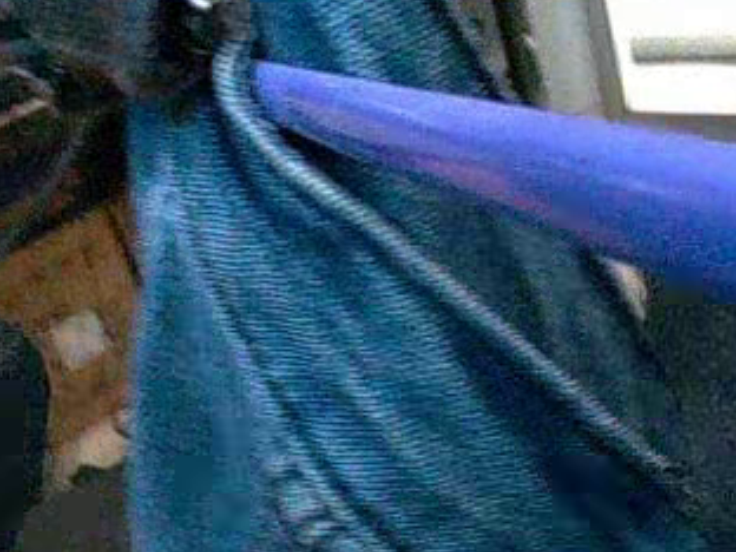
How far from the camera would you say pixel [17, 390] is in cm? roughly 8.7 cm
How far from the camera would you say the denim at [406, 482] is in cm? roughly 11.6 cm
How far from the camera would you say pixel [331, 12] is in cm? roughly 11.3 cm
How far from the camera would you say pixel [664, 458] is in cm? roughly 10.8 cm
How far from the camera would you say pixel [411, 38] is in cm? roughly 11.4 cm
How far from the camera would you say pixel [527, 536] is in cm? roughly 11.5 cm
